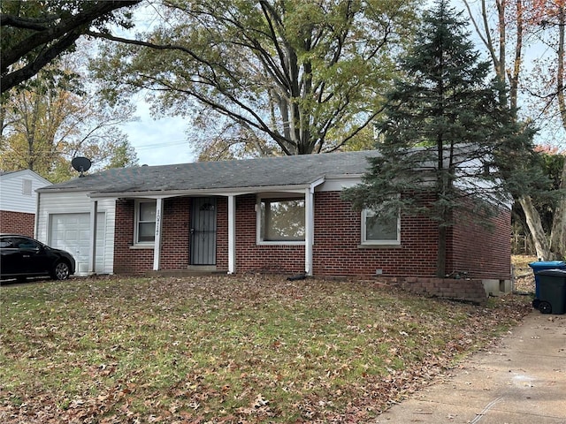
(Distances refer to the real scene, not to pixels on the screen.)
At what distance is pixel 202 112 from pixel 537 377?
78.4 ft

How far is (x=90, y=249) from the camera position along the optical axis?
17359 millimetres

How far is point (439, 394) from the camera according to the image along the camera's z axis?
572 centimetres

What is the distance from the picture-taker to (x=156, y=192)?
617 inches

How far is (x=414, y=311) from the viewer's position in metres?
9.93

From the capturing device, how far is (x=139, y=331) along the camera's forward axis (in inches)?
291

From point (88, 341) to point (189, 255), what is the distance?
9.05 meters

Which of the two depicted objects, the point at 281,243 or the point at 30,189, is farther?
the point at 30,189

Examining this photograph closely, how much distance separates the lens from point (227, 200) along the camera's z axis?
1586 cm

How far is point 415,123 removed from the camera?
12.3 meters

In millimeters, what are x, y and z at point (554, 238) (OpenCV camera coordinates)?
(10152, 1010, 19703)

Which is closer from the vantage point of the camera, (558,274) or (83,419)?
(83,419)

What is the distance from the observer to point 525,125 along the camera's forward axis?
52.6ft

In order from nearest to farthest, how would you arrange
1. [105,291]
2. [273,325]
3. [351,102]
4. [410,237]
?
[273,325] < [105,291] < [410,237] < [351,102]

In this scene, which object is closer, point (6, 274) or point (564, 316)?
point (564, 316)

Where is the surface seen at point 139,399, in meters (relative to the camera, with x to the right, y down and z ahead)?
(-1.39, 1.82, 5.11)

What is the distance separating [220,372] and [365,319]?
3.55 meters

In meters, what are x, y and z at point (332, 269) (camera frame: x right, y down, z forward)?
(1.34, 1.58, 14.33)

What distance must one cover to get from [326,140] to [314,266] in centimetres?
1541

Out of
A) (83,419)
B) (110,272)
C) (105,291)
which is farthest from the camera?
(110,272)

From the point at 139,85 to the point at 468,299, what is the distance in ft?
59.4

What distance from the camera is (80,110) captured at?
38.2 metres

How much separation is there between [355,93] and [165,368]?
19.6 meters
